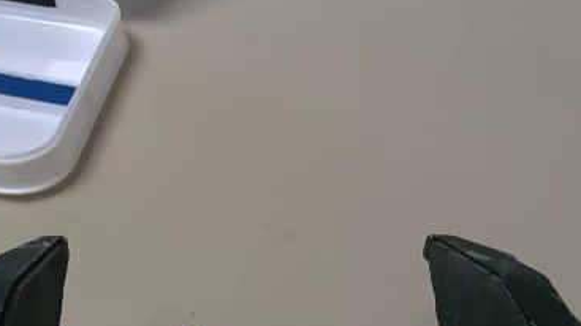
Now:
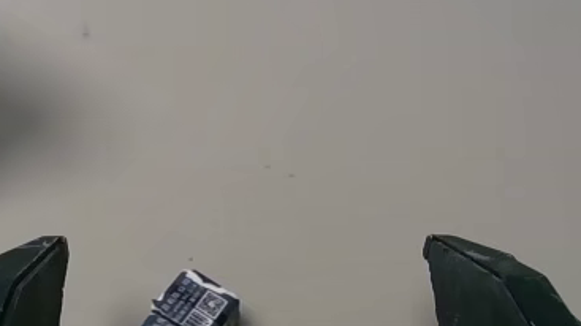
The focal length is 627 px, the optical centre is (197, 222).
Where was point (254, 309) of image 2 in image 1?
out of view
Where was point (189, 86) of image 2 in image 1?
[194, 149]
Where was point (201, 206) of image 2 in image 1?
[202, 266]
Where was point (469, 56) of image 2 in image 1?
[458, 123]
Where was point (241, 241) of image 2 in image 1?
[238, 300]
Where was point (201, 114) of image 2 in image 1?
[205, 177]
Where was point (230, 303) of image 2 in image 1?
out of view
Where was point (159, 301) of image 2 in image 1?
out of view
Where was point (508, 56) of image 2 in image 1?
[496, 123]
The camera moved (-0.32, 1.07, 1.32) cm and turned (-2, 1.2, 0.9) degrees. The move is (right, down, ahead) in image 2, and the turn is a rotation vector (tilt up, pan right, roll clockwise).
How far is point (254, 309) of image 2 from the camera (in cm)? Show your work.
In image 1: out of view, so can't triangulate
Depth ≈ 15.1 cm
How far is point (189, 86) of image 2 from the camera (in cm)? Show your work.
In image 1: (194, 149)
Lens distortion: small
Without the rotation = (194, 149) rotated by (2, -1.2, -0.9) degrees = (179, 127)
Shift in y = 127 − 86 = 41 px
Pixels from centre = 127 − 222 = -95 px
Depth = (focal length × move down − pixels from centre × move ahead) / shift = (627 × 1.07 − (-95) × 1.32) / 41 = (670.89 − (-125.4)) / 41 = 796.29 / 41 = 19.4 cm
